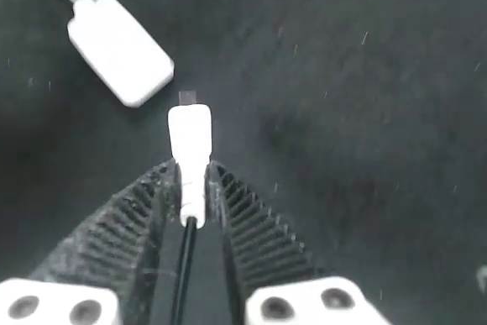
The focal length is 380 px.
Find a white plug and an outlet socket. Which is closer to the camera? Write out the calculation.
White plug: pixel (189, 134), depth ≈ 12.8 cm
Outlet socket: pixel (121, 49), depth ≈ 18.8 cm
Compare the depths: 12.8 < 18.8
Closer: white plug
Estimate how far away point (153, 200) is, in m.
0.11
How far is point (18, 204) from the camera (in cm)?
21.2
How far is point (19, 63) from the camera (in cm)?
20.4
